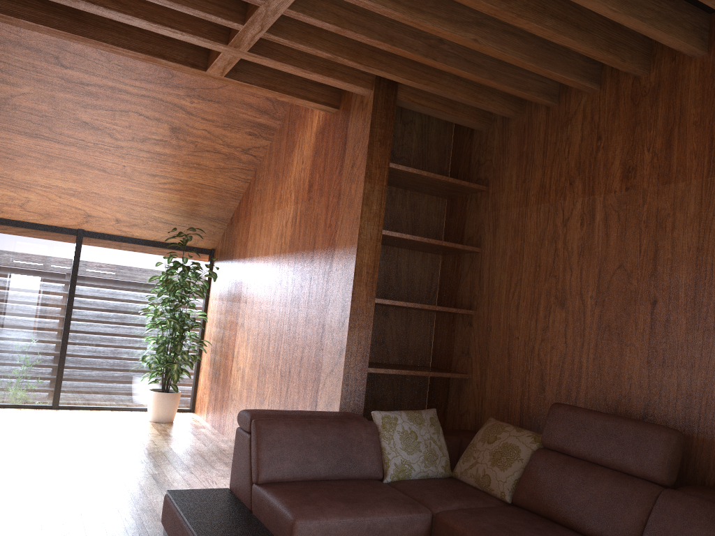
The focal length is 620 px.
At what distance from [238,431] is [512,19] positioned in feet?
7.08

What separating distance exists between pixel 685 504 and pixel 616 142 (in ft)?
5.40

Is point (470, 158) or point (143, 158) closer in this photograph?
point (470, 158)

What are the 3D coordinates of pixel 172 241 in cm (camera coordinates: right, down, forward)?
(-182, -28, 576)

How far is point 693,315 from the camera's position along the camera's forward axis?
8.17 feet

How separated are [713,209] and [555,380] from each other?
1.09 m

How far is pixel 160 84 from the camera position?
4.25 meters

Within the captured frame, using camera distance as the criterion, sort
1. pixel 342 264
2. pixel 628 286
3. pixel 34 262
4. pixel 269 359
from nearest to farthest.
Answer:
pixel 628 286 → pixel 342 264 → pixel 269 359 → pixel 34 262

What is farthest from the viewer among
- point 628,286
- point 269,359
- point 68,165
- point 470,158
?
point 68,165

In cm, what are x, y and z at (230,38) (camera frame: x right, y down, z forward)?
(-66, -113, 298)

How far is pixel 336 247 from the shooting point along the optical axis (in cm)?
355

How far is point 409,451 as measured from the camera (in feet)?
9.67

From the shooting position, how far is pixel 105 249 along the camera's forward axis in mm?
5523

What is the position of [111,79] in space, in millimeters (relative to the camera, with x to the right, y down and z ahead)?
(-1719, -1291, 4153)

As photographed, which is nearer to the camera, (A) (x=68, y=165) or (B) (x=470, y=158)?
(B) (x=470, y=158)

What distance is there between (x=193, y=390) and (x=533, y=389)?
3.68m

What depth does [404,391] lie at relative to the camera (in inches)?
155

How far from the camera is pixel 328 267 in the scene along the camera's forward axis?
3610 millimetres

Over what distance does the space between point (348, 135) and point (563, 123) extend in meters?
1.20

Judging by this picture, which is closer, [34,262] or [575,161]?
[575,161]

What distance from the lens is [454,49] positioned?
3.00m

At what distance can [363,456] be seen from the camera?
9.38 ft

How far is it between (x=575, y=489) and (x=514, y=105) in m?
2.12
